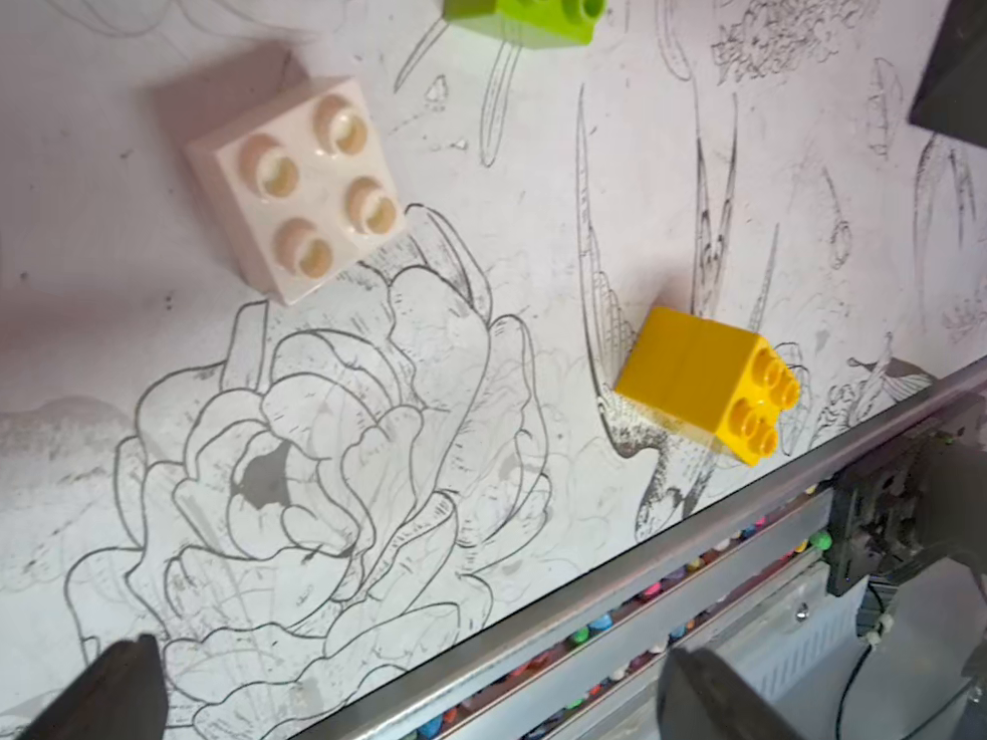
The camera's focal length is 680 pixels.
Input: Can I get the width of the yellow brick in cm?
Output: The yellow brick: about 3.4 cm.
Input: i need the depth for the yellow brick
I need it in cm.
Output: Looks like 20.9 cm.
